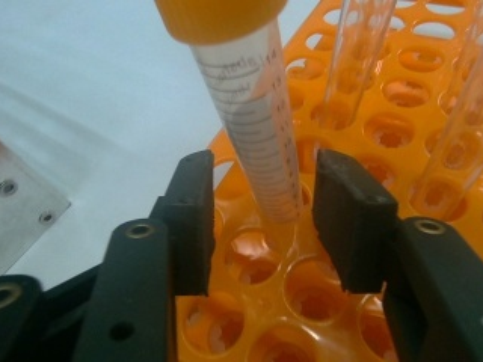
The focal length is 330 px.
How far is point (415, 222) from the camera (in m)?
0.07
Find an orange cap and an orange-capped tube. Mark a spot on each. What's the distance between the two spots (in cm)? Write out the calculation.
Orange cap: pixel (204, 21), depth ≈ 4.7 cm
Orange-capped tube: pixel (228, 29), depth ≈ 4.8 cm
Gap in the image plane ≈ 0.3 cm
Depth gap = 4.8 − 4.7 = 0.1 cm
Total distance = √(gap in the image plane² + depth gap²) = √(0.3² + 0.1²) = 0.3 cm
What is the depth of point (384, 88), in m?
0.14
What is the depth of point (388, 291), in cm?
7.1
